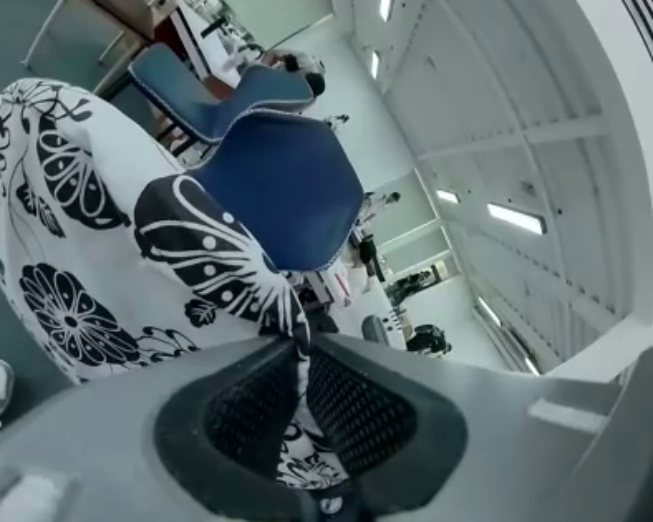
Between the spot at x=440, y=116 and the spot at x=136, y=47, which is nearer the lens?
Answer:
Closer: the spot at x=136, y=47
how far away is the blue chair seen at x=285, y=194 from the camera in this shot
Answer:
Roughly 24.9 inches.
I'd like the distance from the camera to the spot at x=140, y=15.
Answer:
The camera is 20.3 inches from the spot at x=140, y=15.
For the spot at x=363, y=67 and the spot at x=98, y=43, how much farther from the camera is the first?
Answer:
Just about 135.1 inches.
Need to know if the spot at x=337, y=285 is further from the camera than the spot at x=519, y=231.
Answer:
No.
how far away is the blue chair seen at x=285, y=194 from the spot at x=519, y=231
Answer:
153.3 inches
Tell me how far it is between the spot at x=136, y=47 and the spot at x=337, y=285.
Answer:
About 55.3 inches apart.
